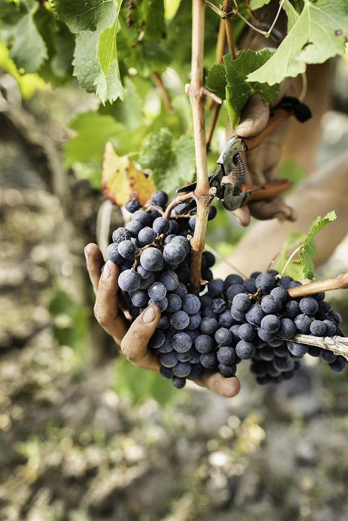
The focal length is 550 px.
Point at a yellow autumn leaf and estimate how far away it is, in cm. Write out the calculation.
Pixel: (123, 178)
Opposite edges: (104, 149), (144, 203)
Span in the image = √((144 − 104)² + (203 − 149)²) = 67 px
True span ≈ 7.7 cm
Depth = focal length × true span ÷ span in the image = 550 × 7.7 ÷ 67 = 63.2 cm
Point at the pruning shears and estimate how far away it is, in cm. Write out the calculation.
Pixel: (237, 166)
Opposite edges: (181, 214), (300, 103)
Span in the image = √((300 − 181)² + (214 − 103)²) = 163 px
True span ≈ 16.2 cm
Depth = focal length × true span ÷ span in the image = 550 × 16.2 ÷ 163 = 54.7 cm
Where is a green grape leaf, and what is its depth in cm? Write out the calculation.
Pixel: (241, 82)
Opposite edges: (233, 126), (253, 50)
Span in the image = √((253 − 233)² + (126 − 50)²) = 79 px
True span ≈ 7.0 cm
Depth = focal length × true span ÷ span in the image = 550 × 7.0 ÷ 79 = 48.7 cm
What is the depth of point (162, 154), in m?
0.601
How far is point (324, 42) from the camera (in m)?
0.429
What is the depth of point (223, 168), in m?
0.508
